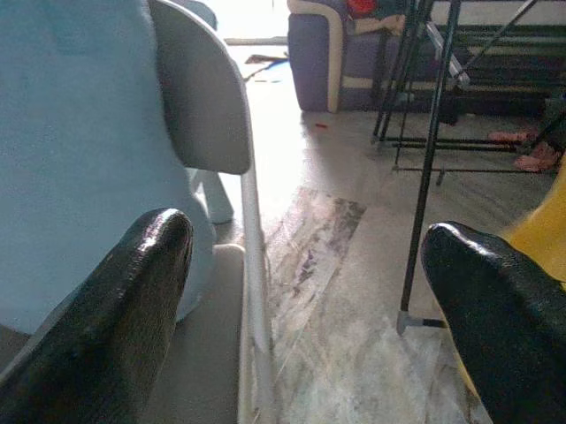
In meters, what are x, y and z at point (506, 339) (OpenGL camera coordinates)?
(0.042, -0.024, -0.067)

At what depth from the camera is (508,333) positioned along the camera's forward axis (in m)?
0.067

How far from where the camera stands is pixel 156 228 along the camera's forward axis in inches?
3.33

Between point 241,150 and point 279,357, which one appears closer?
point 241,150

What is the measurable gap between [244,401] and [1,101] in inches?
13.79

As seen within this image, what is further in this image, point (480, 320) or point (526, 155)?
point (526, 155)

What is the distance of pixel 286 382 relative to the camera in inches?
29.64

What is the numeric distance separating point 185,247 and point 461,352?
0.072m

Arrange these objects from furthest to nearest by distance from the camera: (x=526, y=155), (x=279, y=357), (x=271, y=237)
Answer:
(x=526, y=155)
(x=271, y=237)
(x=279, y=357)

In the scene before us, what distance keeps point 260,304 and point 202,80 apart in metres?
0.269

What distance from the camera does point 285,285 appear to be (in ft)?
3.072

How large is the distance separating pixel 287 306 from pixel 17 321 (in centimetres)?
60.8

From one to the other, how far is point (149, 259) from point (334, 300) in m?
0.869

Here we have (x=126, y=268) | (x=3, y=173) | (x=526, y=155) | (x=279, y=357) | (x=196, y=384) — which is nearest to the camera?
(x=126, y=268)

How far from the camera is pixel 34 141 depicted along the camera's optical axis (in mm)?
296

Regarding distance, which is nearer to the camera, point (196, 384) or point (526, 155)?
point (196, 384)

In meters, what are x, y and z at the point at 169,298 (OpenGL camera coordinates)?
(-0.027, -0.020, -0.083)

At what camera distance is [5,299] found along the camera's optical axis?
0.356 meters

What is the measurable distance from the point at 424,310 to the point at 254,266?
0.607 metres

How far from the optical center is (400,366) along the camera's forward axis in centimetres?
77.4

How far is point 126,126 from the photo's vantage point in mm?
310

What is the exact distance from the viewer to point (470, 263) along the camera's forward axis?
8.1 cm

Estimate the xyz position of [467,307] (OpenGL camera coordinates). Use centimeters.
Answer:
(4.1, -2.2, -8.0)
